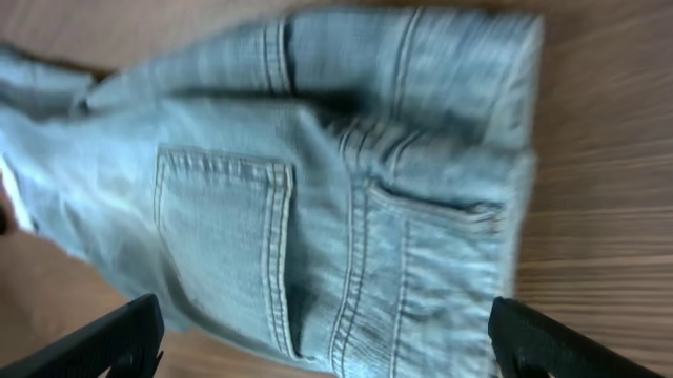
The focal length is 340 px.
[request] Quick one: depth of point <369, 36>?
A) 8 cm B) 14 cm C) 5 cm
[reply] B) 14 cm
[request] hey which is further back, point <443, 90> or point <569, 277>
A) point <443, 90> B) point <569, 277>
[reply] B) point <569, 277>
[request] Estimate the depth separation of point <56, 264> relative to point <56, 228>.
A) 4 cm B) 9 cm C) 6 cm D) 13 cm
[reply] D) 13 cm
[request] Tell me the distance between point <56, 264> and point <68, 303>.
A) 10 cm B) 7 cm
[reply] A) 10 cm
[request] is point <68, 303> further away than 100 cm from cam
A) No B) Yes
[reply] A) No
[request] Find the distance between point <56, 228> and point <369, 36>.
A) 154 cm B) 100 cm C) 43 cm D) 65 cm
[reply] C) 43 cm
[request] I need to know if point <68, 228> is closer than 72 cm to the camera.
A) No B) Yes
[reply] B) Yes
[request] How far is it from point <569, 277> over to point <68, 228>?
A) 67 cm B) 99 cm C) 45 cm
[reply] C) 45 cm
